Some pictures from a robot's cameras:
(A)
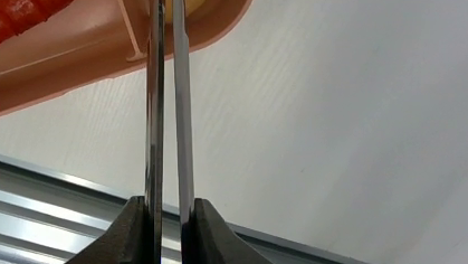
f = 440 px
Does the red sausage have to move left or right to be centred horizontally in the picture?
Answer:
right
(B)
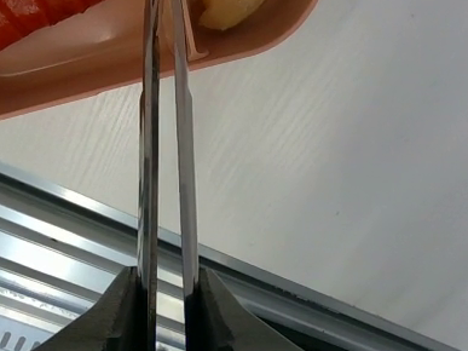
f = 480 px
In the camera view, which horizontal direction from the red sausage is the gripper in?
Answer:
right
